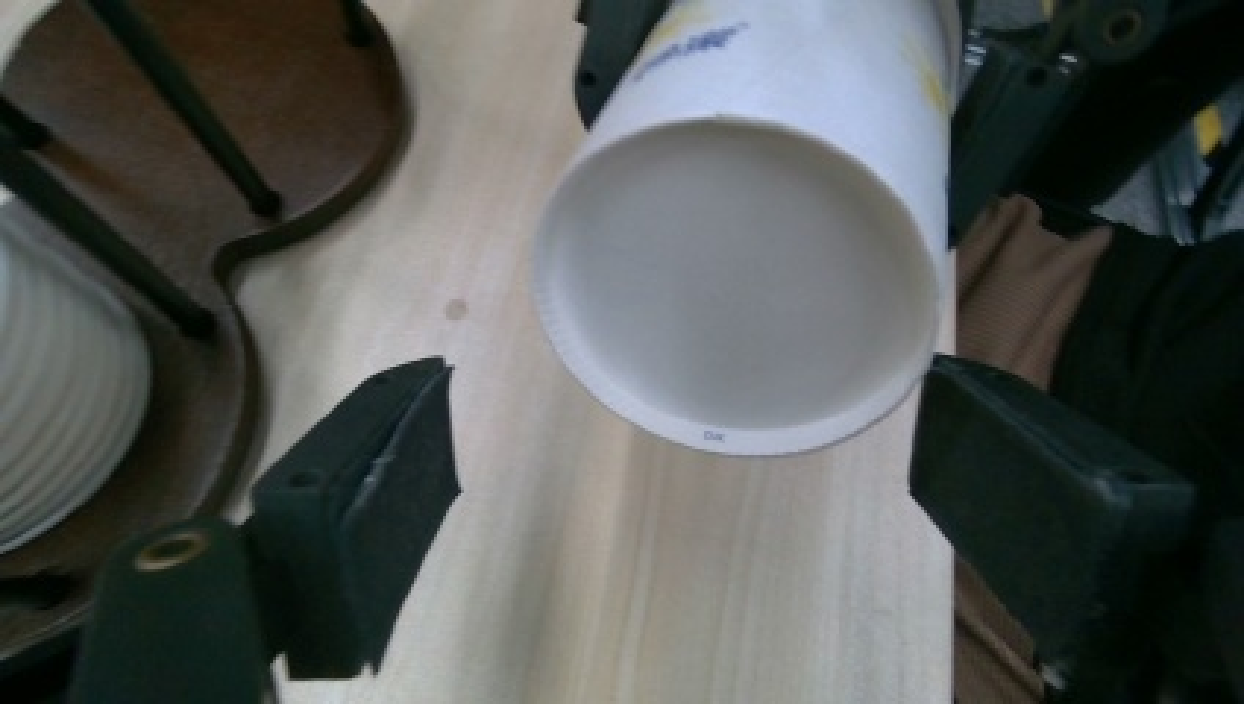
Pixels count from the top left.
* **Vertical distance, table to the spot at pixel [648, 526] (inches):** 0.0
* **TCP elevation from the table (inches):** 2.5
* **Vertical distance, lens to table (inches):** 6.7
